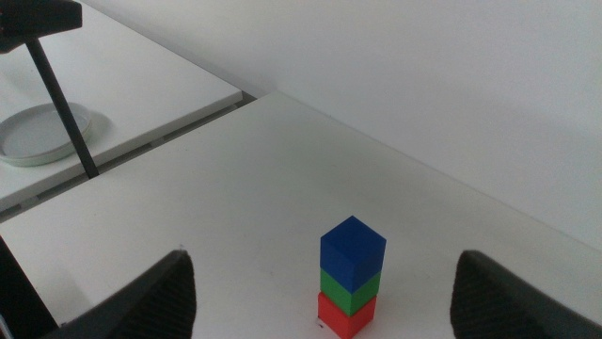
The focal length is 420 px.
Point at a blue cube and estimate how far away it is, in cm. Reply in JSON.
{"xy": [353, 251], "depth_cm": 43.3}
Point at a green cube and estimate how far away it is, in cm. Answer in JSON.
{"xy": [351, 302], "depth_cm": 46.8}
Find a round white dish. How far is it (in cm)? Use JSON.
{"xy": [42, 133], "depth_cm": 83.9}
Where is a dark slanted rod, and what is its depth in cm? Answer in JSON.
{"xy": [61, 104], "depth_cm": 67.0}
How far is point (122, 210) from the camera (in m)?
0.706
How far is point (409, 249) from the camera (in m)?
0.640
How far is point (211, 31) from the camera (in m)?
1.084
